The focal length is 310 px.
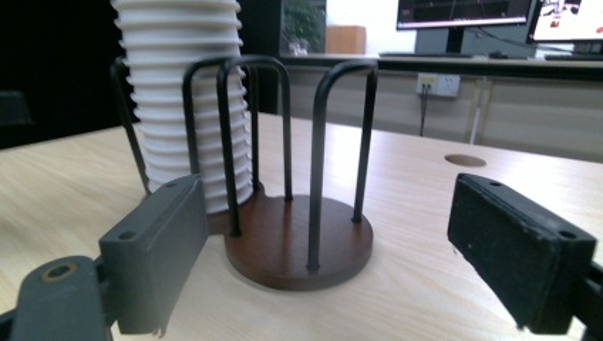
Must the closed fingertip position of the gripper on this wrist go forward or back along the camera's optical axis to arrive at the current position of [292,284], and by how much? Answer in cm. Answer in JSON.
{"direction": "forward", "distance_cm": 6.9}

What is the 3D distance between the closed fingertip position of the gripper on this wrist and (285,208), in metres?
0.146

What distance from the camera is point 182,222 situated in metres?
0.084

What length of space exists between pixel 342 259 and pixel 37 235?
0.238 meters

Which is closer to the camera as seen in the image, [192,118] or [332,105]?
[192,118]

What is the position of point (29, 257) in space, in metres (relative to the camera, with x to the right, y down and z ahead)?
(-0.190, 0.062, 0.215)

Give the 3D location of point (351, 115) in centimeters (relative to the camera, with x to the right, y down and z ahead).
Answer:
(26.9, -28.6, 163.0)

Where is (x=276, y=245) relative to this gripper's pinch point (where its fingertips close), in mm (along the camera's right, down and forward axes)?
(-25, 44, 97)

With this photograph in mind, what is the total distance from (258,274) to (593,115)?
1412mm

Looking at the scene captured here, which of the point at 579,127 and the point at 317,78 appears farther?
the point at 317,78

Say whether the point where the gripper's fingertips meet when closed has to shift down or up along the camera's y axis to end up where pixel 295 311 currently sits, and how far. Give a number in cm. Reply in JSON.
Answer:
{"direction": "down", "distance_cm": 7.2}

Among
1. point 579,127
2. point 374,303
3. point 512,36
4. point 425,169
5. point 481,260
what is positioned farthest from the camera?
point 512,36

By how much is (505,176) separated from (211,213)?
1.041ft

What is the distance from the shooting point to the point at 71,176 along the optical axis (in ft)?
1.144

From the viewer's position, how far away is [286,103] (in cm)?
24.2

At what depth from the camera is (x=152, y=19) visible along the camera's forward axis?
19.1 cm

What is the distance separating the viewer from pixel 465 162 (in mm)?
392

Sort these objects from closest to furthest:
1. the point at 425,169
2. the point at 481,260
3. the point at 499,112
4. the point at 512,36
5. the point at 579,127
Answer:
the point at 481,260 < the point at 425,169 < the point at 579,127 < the point at 499,112 < the point at 512,36

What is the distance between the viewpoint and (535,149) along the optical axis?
123.4 cm

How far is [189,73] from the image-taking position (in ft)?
0.648

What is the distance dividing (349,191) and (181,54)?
0.197m

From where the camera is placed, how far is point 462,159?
0.405 meters

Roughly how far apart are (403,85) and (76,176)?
4.595 ft

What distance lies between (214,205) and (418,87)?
1362 millimetres

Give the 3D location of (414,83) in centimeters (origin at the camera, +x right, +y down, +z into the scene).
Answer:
(52.9, -40.5, 143.5)

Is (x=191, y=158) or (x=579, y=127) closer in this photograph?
(x=191, y=158)

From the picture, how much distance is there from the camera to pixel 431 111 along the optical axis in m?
1.423
